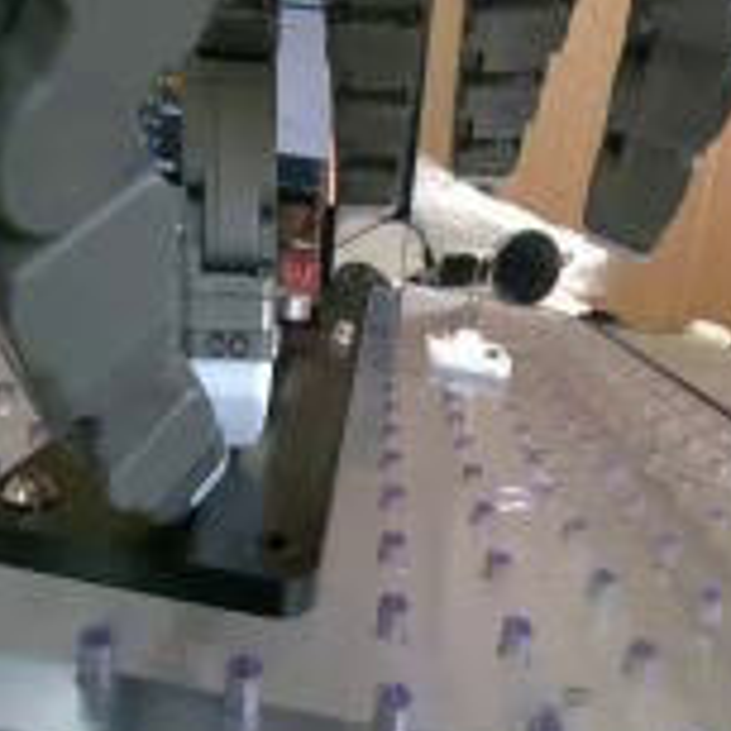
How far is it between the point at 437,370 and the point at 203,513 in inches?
7.43

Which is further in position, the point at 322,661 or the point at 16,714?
the point at 322,661

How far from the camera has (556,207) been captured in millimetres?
2696

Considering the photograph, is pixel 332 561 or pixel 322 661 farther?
pixel 332 561

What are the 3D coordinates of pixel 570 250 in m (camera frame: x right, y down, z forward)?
(0.389, -0.163, 1.266)

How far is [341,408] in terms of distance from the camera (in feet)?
0.683

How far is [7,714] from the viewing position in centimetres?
9.1

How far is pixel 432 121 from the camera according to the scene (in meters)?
2.829

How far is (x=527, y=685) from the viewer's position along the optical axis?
4.56 inches

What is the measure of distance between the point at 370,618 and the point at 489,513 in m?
0.061

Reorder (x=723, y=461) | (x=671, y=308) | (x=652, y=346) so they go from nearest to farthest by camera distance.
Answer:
(x=723, y=461) < (x=652, y=346) < (x=671, y=308)

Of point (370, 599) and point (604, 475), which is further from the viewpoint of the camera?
point (604, 475)

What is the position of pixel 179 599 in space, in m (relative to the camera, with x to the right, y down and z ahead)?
(-0.035, 0.033, 0.120)

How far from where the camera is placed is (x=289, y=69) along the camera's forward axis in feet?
3.902

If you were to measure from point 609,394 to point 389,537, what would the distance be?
0.205 m

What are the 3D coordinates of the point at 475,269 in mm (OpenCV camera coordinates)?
(196, -128, 1192)

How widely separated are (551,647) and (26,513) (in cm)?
10.5

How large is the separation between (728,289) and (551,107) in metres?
0.983

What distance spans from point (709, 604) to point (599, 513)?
0.041 m

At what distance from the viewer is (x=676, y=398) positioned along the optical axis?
0.336m

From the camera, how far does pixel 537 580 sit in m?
0.149

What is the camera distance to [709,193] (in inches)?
109.01

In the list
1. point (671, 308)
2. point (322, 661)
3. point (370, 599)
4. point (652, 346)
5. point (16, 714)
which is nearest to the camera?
point (16, 714)
